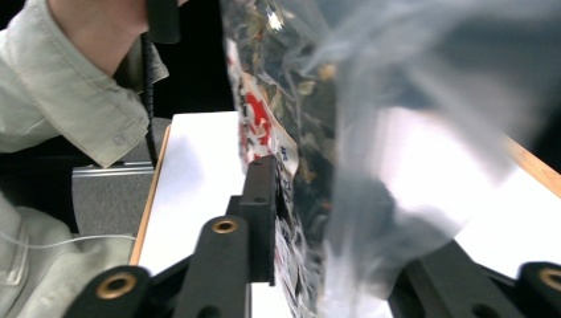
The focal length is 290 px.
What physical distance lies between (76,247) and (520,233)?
521mm

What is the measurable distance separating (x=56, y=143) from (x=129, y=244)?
0.525 feet

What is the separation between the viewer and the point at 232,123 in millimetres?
465

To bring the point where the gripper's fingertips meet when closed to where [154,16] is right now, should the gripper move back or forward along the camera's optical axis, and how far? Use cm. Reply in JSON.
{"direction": "forward", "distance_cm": 11.0}

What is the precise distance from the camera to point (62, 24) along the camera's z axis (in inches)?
9.59

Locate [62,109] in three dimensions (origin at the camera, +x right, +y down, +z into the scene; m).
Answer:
(-0.209, -0.048, 0.275)

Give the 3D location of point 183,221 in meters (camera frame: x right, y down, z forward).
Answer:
(-0.105, 0.069, 0.312)

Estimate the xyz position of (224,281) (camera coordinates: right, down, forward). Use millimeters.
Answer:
(-10, 22, 52)

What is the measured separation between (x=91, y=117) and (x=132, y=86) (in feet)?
0.182

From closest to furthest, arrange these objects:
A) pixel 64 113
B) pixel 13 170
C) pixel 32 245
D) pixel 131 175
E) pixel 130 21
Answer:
pixel 130 21 < pixel 64 113 < pixel 32 245 < pixel 13 170 < pixel 131 175

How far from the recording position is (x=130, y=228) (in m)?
1.156

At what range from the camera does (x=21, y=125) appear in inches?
11.86

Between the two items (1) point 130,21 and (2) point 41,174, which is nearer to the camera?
(1) point 130,21

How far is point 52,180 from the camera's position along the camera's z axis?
419mm

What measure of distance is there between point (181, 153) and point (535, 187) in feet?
1.591

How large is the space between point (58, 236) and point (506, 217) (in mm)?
548

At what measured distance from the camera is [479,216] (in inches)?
13.42

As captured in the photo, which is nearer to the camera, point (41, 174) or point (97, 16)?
point (97, 16)

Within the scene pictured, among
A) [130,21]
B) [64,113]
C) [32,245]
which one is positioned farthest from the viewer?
[32,245]

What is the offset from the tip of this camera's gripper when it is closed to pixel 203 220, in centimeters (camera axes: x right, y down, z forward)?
(-9.3, 6.1, 20.2)

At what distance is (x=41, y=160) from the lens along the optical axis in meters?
0.371

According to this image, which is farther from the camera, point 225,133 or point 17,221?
point 225,133

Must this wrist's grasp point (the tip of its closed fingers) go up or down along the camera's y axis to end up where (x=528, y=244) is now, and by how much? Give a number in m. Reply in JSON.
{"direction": "down", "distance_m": 0.088}

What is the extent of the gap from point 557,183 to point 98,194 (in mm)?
1499

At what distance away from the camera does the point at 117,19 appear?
0.238 meters

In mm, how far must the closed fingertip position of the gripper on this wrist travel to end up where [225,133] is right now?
347

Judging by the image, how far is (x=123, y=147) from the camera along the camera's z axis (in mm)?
319
